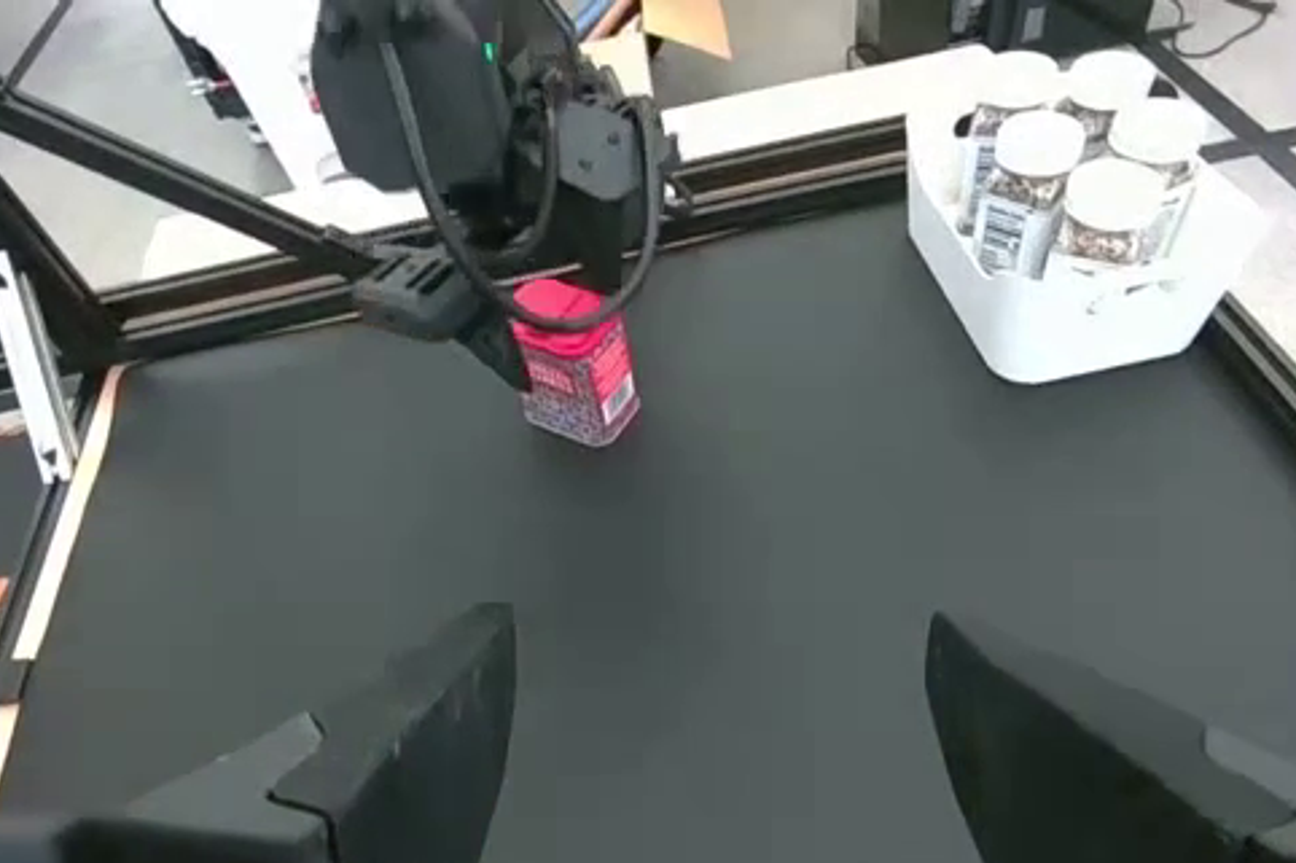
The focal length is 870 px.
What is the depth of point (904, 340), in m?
0.55
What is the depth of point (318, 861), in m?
0.06
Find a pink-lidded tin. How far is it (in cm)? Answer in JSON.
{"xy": [579, 404], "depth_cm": 50.8}
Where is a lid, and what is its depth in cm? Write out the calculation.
Location: (1111, 186)
Edges: (1066, 194), (1162, 194)
Size in the image = 1162 - 1066 = 96 px
Physical size ≈ 4.7 cm
Distance = focal length * physical size / size in the image = 870 * 4.7 / 96 = 42.6 cm
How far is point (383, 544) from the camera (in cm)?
50.8
